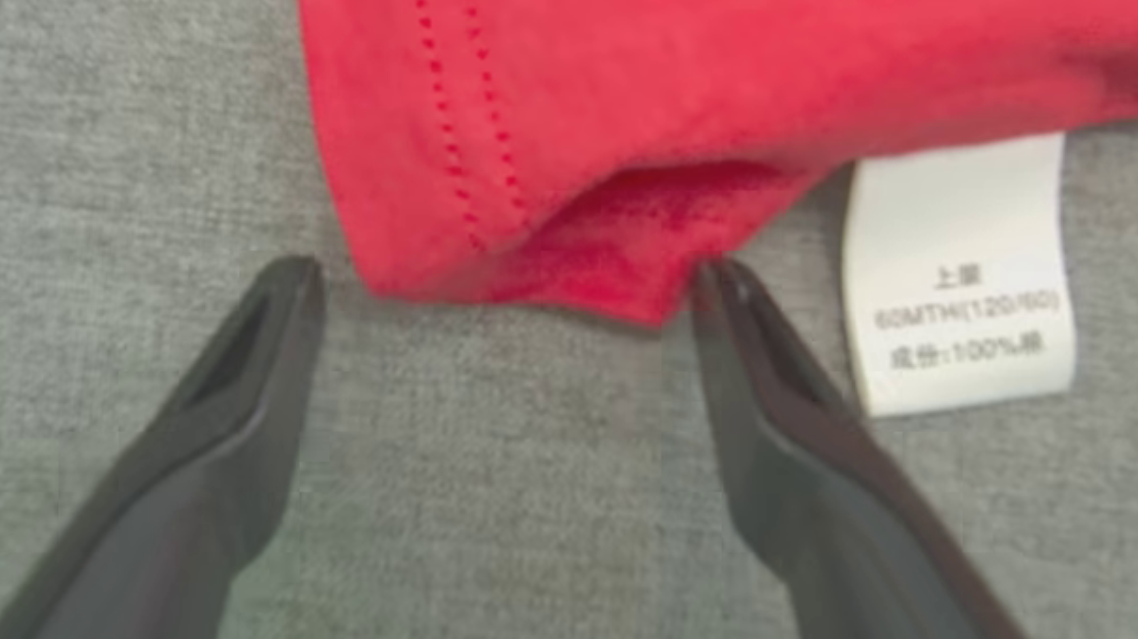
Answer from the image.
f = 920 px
**I'm wondering whether the care label is less wide than 13 mm.**
No.

**What's the distance to the care label from the camera position, in mm?**
106

